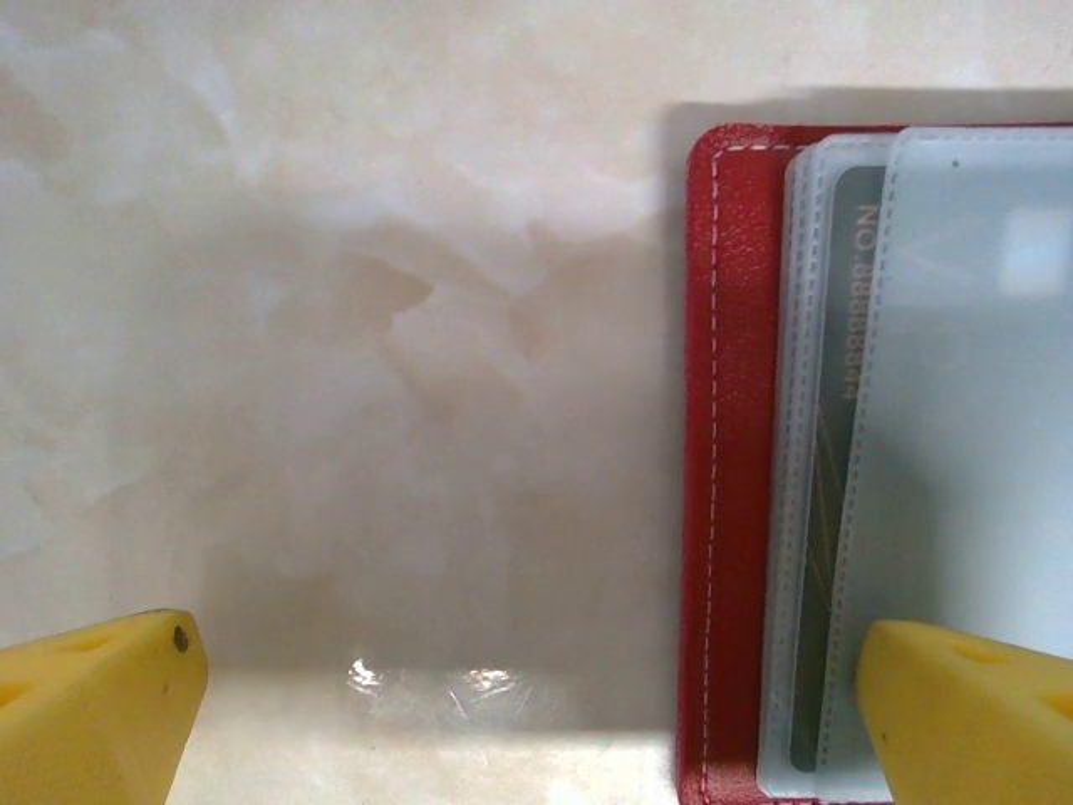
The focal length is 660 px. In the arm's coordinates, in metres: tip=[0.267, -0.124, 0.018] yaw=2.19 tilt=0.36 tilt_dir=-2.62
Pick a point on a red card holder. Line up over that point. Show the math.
Red card holder: at (740, 160)
Where the gripper would land: (528, 624)
Error right in the picture: about 0.029 m
Error up in the picture: about 0.069 m
Picture right, in the arm's axes = (cos(yaw), sin(yaw)) = (cos(2.19), sin(2.19)) = (-0.580, 0.814)
Picture up, in the arm's axes = (-sin(yaw), cos(yaw)) = (-0.814, -0.580)
Move = error right * picture right + error up * picture up = 0.029 * (-0.580, 0.814) + 0.069 * (-0.814, -0.580) = (-0.073, -0.016) m
Goal = tip + move = (0.267, -0.124) + (-0.073, -0.016) = (0.194, -0.140) m
Length of the move = sqrt((-0.073)^2 + (-0.016)^2) = 0.075 m
Lined up before moving (within 0.02 m)? 0.075 >= 0.02, so no
